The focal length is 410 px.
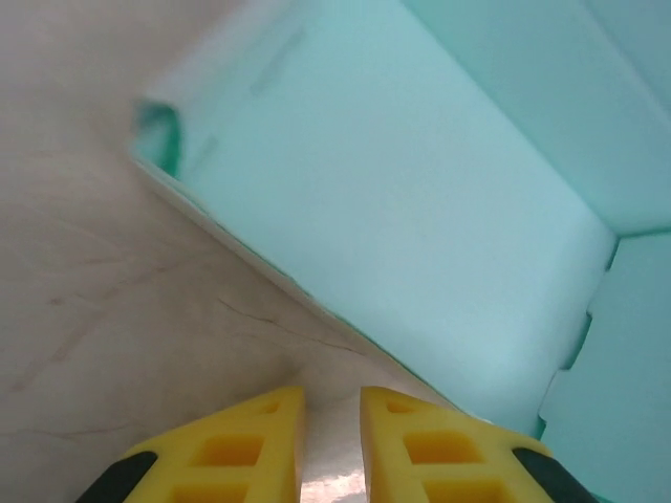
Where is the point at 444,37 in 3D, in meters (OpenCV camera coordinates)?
(0.039, -0.073, 0.138)

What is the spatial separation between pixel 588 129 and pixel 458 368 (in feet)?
0.293

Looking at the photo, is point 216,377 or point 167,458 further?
point 216,377

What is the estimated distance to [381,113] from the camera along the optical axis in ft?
0.420

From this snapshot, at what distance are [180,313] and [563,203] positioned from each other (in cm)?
14.0

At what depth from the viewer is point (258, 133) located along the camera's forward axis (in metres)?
0.112

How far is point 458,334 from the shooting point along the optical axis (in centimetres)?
12.8

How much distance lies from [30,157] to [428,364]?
0.115 metres

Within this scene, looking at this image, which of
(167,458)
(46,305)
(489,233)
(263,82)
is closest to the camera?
(167,458)

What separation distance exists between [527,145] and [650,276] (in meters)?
0.062

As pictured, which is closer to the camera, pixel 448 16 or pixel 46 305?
pixel 46 305

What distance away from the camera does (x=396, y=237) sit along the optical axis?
0.125 m

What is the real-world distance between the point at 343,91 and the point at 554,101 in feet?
0.230

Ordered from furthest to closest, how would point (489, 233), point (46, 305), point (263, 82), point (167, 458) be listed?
point (489, 233) → point (263, 82) → point (46, 305) → point (167, 458)

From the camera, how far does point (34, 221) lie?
8.9cm

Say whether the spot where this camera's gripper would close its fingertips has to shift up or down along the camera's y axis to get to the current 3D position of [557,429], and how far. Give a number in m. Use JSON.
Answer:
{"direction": "down", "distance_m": 0.021}

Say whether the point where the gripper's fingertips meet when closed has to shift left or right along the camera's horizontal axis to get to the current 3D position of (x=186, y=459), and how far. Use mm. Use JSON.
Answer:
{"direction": "left", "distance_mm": 23}

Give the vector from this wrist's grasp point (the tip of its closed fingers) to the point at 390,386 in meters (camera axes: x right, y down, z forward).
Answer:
(0.017, 0.003, 0.025)

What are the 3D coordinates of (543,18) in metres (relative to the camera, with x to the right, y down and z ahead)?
(0.061, -0.067, 0.116)

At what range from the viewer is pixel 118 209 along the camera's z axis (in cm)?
9.6

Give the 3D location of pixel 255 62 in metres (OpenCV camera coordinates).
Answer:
(-0.021, -0.053, 0.114)

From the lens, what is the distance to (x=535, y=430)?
0.136 metres

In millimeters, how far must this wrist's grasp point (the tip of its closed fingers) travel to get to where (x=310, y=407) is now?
18

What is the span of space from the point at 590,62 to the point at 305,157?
0.285 ft

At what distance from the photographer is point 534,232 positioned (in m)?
0.146

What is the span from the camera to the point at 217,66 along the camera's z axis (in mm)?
109

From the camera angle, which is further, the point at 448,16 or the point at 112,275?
the point at 448,16
